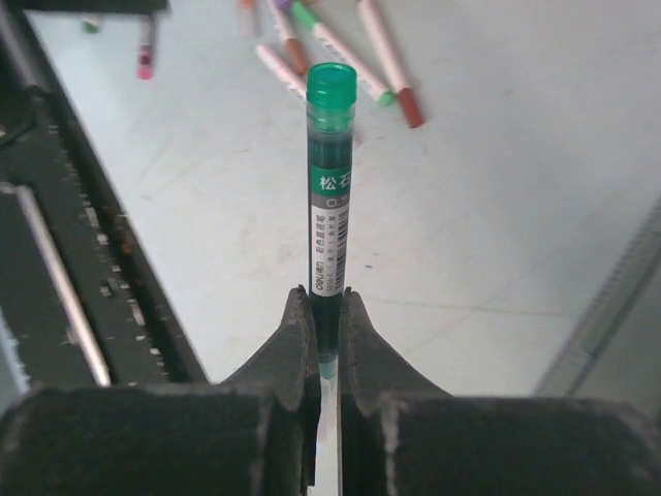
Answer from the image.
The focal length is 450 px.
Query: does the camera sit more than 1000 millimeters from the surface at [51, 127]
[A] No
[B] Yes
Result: A
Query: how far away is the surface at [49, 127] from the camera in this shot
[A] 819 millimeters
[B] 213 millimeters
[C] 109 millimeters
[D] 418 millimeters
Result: D
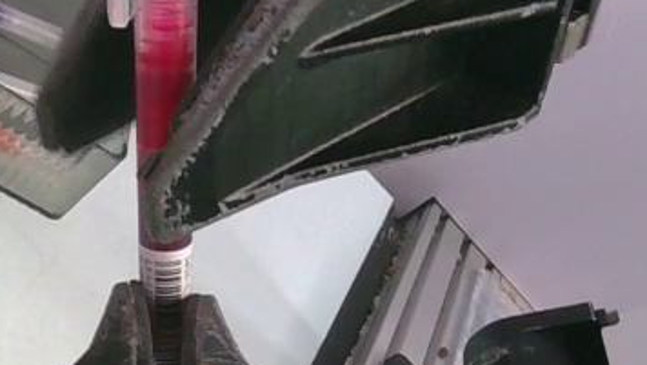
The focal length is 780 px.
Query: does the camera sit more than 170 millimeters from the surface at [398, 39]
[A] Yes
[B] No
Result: B
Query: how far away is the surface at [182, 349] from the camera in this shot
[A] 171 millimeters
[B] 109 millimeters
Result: B
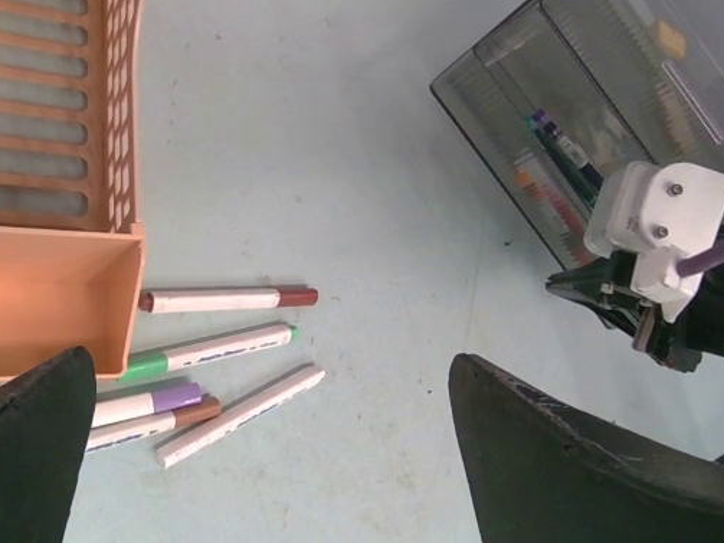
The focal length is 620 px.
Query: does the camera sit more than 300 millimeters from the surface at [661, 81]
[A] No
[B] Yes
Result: B
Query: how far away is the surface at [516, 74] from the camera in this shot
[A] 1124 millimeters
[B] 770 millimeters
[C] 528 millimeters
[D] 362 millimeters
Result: C
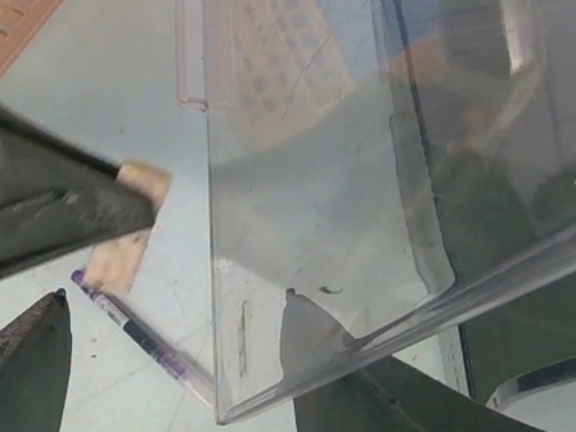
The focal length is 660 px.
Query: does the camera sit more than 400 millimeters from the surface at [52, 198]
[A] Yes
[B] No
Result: B
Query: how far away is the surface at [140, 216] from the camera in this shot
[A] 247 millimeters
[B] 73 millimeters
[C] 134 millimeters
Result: A
